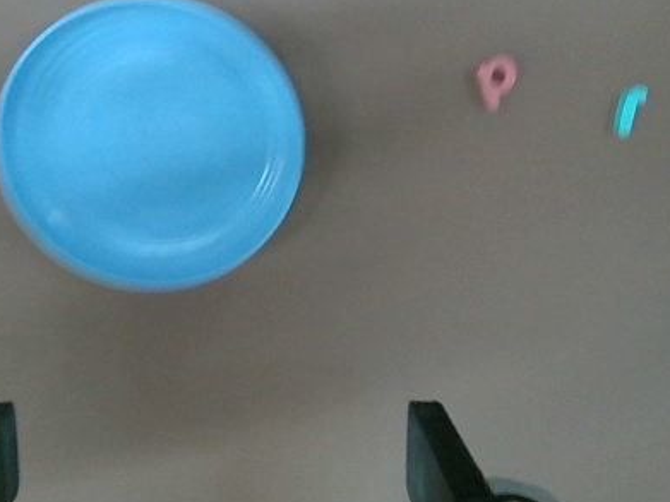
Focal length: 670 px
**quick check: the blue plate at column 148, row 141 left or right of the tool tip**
left

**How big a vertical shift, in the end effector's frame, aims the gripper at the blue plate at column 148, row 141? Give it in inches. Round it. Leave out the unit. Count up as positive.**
+2

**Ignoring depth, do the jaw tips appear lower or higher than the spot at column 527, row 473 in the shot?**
higher

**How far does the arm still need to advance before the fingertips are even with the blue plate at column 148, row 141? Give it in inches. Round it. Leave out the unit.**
11

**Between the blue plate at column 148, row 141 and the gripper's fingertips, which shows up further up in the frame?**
the blue plate at column 148, row 141

